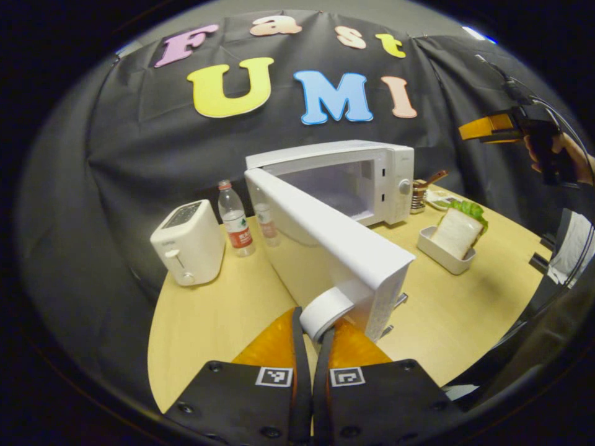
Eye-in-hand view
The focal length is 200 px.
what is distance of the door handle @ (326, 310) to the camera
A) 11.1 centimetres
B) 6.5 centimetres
A

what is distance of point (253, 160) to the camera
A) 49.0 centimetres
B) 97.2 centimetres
A

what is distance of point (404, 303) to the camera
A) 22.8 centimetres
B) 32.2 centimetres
B

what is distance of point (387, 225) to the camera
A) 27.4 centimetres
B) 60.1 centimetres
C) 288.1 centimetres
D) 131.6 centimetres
B

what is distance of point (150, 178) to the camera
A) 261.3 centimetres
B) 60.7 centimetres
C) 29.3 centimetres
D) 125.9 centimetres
B

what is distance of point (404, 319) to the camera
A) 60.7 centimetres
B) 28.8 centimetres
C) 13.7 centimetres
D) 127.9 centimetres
B

